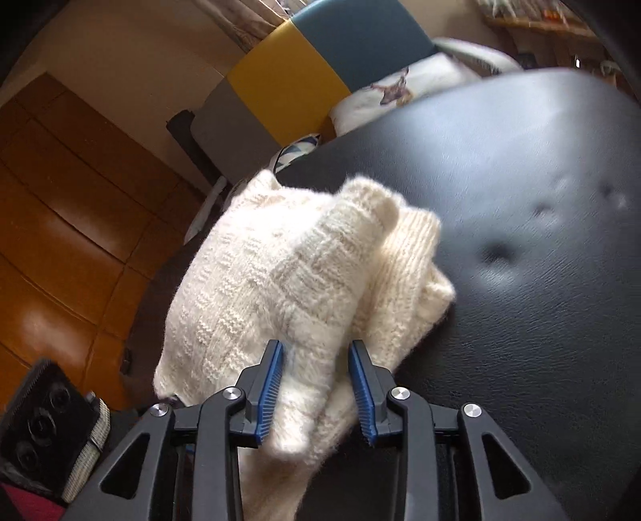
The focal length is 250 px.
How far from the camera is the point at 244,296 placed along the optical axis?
0.470 feet

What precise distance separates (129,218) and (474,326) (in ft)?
5.207

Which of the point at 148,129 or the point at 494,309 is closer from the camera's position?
the point at 494,309

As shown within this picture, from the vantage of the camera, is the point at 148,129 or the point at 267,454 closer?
the point at 267,454

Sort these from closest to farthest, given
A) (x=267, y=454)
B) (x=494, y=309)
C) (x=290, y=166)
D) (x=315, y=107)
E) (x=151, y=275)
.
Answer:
(x=267, y=454) < (x=494, y=309) < (x=290, y=166) < (x=315, y=107) < (x=151, y=275)

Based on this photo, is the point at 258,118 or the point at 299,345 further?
the point at 258,118

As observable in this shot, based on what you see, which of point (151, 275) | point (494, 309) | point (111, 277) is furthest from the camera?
point (151, 275)

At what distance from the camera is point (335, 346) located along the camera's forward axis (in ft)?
0.353

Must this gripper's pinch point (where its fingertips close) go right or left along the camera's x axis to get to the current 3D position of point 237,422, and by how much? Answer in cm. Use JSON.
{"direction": "left", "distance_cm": 2.6}

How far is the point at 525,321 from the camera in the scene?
3.92 inches

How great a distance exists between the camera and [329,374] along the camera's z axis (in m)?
0.105

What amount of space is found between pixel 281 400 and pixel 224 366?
47 millimetres

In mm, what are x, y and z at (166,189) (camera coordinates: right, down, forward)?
(-1000, -601, 1356)

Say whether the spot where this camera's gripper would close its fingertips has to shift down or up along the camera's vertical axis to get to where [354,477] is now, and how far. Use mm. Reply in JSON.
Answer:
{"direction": "down", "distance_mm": 85}

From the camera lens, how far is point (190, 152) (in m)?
1.083

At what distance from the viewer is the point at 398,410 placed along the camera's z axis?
0.228 feet

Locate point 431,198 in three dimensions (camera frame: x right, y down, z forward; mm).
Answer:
(101, -70, 190)

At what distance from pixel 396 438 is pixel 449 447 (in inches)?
0.85

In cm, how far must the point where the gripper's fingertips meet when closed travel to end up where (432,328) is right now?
7.2

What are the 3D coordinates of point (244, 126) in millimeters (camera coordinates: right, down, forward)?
(-303, -658, 886)

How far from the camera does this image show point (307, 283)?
0.373 ft

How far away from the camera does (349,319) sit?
111 millimetres

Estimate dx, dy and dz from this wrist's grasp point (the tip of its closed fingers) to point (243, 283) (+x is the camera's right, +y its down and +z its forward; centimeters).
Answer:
(-4.6, -3.4, 2.0)

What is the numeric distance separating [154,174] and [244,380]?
175.7 cm

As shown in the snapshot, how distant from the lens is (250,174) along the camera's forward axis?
95.3cm

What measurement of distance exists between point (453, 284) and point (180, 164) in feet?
5.745
